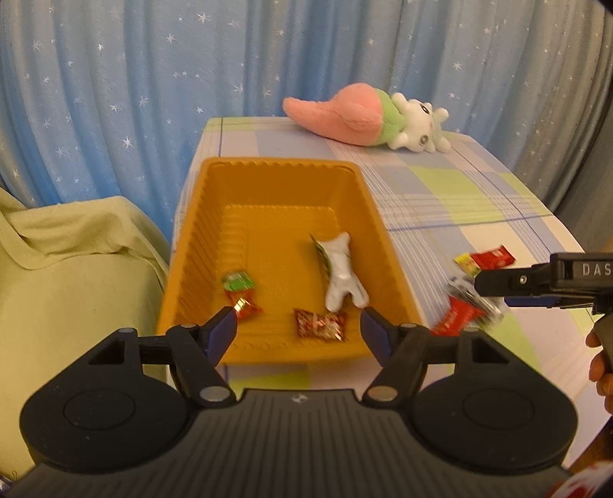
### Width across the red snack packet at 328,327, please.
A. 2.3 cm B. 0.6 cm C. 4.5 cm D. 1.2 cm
A.

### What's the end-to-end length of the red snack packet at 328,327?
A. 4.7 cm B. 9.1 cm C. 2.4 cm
A.

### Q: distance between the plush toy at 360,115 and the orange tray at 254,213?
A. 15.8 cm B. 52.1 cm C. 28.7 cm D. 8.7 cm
C.

